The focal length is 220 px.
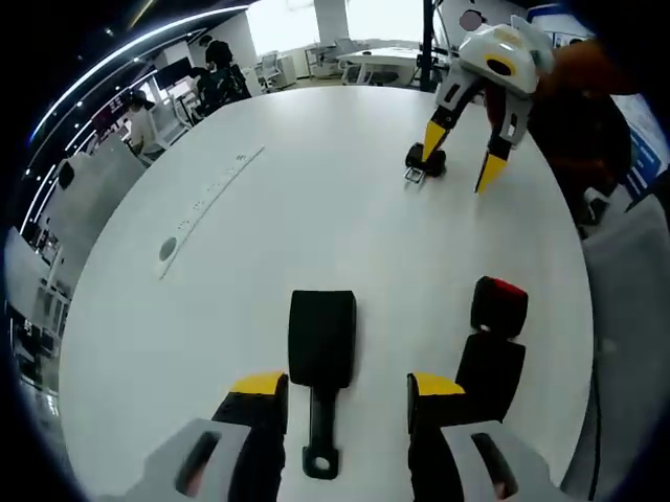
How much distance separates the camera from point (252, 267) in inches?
9.04

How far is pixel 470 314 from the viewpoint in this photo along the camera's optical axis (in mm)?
174

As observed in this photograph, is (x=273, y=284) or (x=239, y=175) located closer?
(x=273, y=284)

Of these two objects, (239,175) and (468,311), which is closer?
(468,311)

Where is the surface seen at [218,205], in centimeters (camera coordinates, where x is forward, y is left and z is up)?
(29.4, 19.5, 9.6)

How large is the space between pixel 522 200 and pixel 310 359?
13.48 inches

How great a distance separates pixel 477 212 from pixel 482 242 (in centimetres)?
4.5

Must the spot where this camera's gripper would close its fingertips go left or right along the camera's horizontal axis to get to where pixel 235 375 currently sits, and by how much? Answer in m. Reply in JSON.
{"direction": "left", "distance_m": 0.107}

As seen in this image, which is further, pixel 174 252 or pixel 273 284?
pixel 174 252

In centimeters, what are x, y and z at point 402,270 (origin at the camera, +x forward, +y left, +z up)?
(20.7, -5.6, -0.3)

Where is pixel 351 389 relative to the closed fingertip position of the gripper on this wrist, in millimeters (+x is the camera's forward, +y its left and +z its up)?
(45, -2, -41)

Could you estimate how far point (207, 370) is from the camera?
0.177 metres

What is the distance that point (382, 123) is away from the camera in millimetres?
358

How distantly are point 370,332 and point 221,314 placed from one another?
15.4 centimetres

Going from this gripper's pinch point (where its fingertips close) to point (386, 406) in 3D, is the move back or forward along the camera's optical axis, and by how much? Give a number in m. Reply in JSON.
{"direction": "forward", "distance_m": 0.035}

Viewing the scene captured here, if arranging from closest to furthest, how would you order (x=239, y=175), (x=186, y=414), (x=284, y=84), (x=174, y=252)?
(x=186, y=414), (x=174, y=252), (x=239, y=175), (x=284, y=84)

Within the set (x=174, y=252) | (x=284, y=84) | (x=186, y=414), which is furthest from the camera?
(x=284, y=84)

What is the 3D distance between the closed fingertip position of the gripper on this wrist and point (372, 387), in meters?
0.062

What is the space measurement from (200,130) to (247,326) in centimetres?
77.5

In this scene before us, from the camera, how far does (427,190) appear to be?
0.839ft

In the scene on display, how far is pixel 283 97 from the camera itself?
54.8cm

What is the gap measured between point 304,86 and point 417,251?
3.913m

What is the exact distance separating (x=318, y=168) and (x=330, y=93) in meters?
0.418

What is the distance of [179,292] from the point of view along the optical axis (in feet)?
0.742

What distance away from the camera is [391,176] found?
0.275 meters

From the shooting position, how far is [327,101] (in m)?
0.461

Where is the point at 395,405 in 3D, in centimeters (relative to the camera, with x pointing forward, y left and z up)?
(15.0, -4.1, -11.1)
